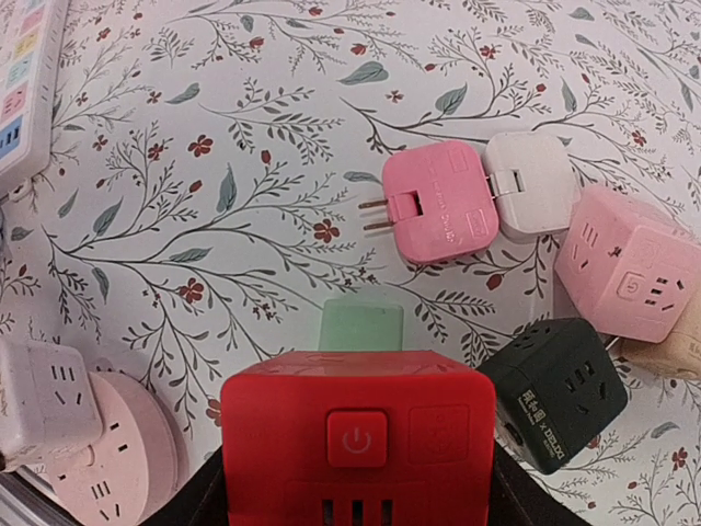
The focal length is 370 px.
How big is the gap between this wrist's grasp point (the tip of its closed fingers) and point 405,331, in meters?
0.114

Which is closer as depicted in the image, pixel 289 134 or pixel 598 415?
pixel 598 415

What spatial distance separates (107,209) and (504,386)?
26.4 centimetres

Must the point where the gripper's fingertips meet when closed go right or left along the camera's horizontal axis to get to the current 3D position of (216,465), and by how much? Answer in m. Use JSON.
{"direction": "left", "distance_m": 0.033}

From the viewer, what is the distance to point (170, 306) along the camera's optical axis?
0.208 metres

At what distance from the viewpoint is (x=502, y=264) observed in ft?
0.683

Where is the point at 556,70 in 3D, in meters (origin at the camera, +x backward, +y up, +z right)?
(-0.234, 0.148, 0.159)

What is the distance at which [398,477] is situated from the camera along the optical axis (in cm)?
6.9

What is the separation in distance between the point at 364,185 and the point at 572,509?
0.251m

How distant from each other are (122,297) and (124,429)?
85mm

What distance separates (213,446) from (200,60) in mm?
269

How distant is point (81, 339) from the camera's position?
0.673 feet

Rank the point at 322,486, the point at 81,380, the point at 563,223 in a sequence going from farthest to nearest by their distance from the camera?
the point at 563,223 → the point at 81,380 → the point at 322,486

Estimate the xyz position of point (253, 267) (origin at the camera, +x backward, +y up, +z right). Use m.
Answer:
(-0.211, -0.004, -0.057)

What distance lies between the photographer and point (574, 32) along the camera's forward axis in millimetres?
243

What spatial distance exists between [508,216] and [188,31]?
283mm

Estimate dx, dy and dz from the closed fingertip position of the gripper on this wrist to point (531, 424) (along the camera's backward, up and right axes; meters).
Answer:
(-0.045, -0.018, 0.076)

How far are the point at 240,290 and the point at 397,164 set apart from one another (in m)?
0.114

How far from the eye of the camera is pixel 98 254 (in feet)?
0.706

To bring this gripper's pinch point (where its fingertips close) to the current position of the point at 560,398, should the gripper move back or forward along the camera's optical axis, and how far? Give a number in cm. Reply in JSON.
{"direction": "forward", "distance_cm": 4.7}

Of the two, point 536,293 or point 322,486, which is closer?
point 322,486

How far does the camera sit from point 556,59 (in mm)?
236

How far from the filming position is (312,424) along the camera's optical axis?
70 millimetres

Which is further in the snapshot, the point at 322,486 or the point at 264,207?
the point at 264,207

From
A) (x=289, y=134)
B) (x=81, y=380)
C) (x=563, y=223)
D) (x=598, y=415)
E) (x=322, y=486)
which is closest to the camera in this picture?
(x=322, y=486)

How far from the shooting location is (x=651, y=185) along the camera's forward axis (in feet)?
0.709

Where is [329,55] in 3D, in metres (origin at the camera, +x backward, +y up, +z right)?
(-0.238, 0.146, -0.016)
